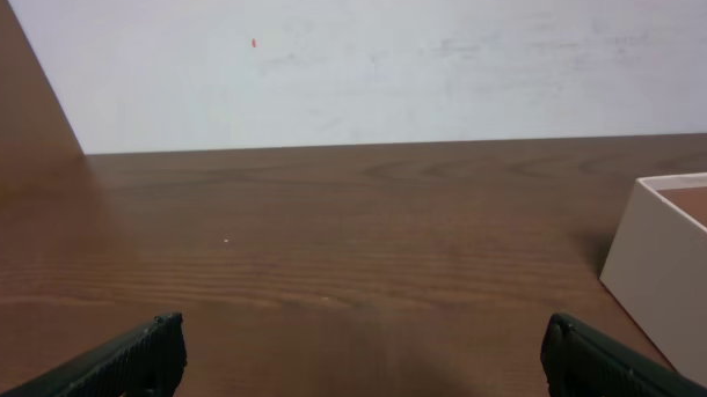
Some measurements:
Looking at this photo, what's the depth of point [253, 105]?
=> 58.9 cm
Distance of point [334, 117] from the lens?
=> 58.7 cm
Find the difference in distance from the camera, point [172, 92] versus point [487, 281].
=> 25.2 cm
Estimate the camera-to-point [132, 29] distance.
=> 54.1 cm
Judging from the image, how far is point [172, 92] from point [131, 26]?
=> 10.1 cm
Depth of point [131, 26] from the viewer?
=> 53.9 cm
